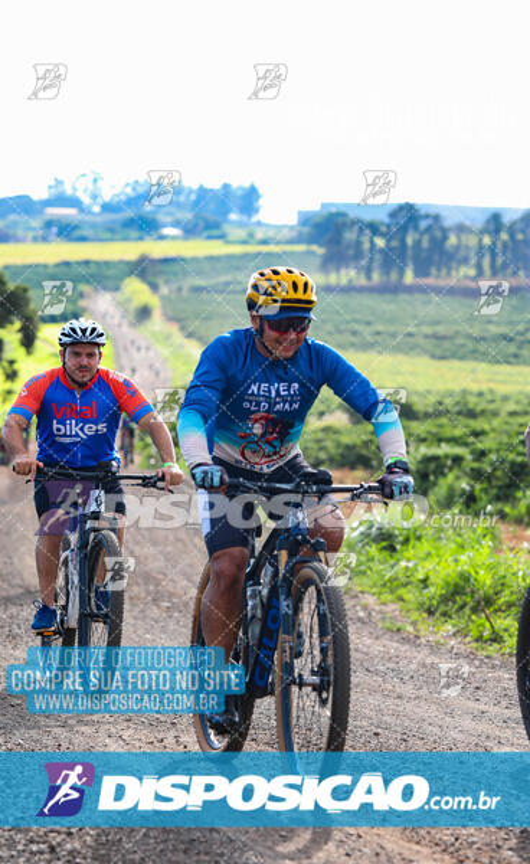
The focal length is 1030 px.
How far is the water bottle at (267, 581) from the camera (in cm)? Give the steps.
Edge pixels: (271, 566), (263, 603)
Actual span ≈ 19.2 cm
Apparent span = √((271 − 263)² + (603 − 566)²) = 38 px
Distance = focal length × actual span / apparent span = 1030 × 19.2 / 38 = 520.4 cm
